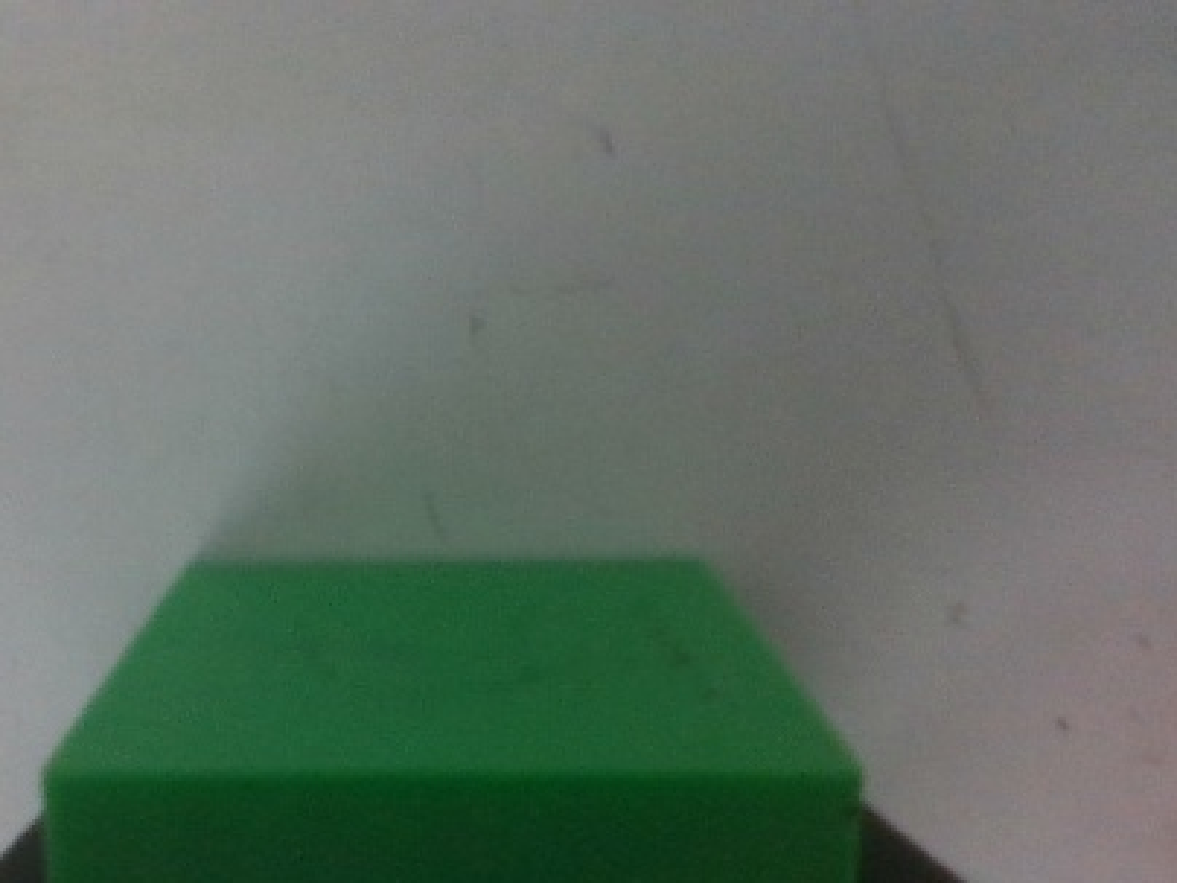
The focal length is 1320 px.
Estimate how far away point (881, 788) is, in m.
0.131
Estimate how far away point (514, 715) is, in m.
0.095
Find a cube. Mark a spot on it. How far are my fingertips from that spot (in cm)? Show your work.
Where the fingertips would meet: at (452, 848), depth: about 11.9 cm
Cube: at (450, 794), depth: about 8.5 cm
Forward = object depth - fingertip depth = 8.5 - 11.9 = -3.4 cm
Right of the fingertips: about -0.1 cm
Down from the fingertips: about -1.2 cm
Distance = sqrt(forward^2 + right^2 + down^2) = sqrt((-3.4)^2 + (-0.1)^2 + (-1.2)^2) = 3.6 cm
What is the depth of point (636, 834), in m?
0.086
